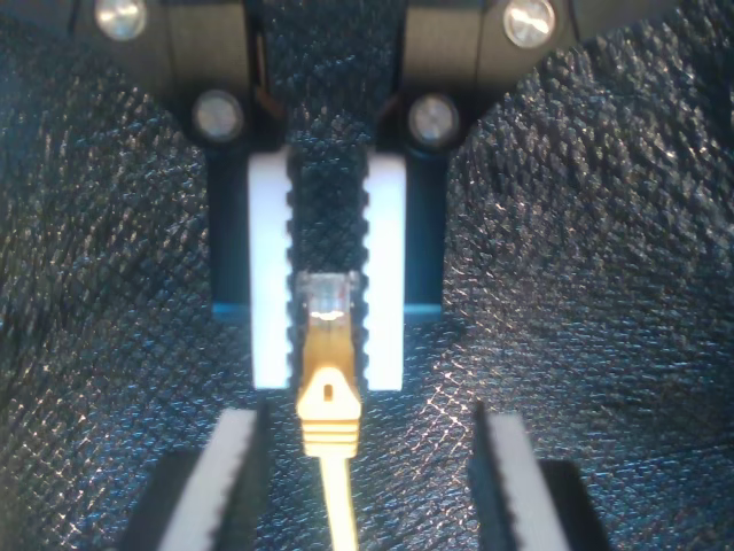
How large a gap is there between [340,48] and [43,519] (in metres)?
0.32

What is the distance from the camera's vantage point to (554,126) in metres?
0.41

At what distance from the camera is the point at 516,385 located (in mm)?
405

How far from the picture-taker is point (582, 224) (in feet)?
1.33

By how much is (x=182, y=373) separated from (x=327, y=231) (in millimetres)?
118

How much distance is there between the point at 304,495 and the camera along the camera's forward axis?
0.40 meters

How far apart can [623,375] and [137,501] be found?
0.29 metres

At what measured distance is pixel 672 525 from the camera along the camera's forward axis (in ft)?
1.30

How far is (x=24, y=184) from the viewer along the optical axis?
415mm

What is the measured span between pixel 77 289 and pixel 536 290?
0.27m

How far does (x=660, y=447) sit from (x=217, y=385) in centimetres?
25.6

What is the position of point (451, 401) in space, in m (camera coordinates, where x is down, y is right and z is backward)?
(0.074, 0.044, -0.404)

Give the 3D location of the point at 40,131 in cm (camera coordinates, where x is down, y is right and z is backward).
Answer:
(-8.3, -19.6, -41.3)

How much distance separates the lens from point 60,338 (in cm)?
41.4

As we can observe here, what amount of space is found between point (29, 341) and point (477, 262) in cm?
26.8

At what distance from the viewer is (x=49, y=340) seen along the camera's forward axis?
1.361 ft

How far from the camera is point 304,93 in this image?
409 mm

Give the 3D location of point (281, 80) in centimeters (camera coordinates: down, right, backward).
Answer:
(-11.2, -5.5, -40.9)
